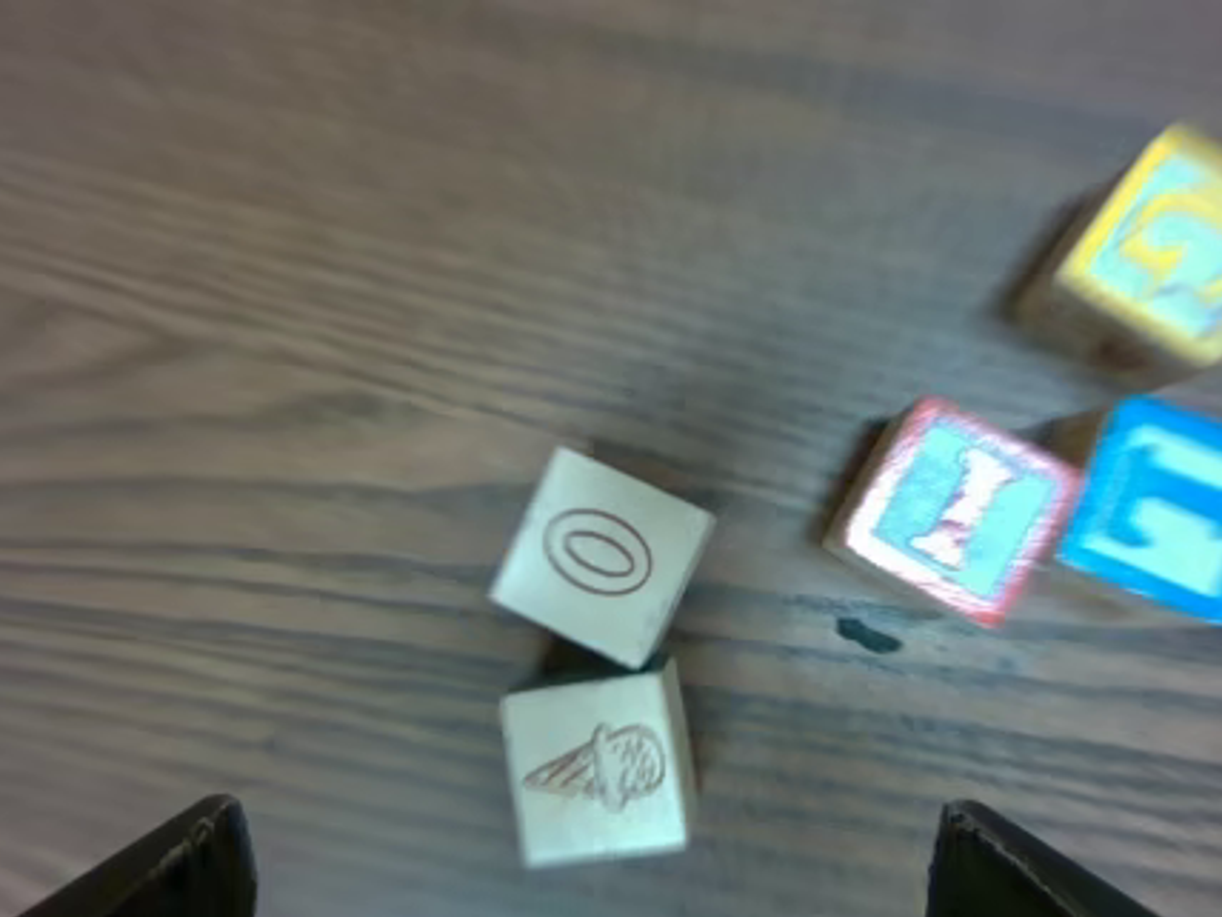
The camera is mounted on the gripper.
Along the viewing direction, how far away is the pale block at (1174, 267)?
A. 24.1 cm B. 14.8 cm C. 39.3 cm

B. 14.8 cm

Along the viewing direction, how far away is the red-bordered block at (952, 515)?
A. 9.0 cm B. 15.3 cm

B. 15.3 cm

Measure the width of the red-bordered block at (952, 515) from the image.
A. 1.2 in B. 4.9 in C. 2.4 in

A. 1.2 in

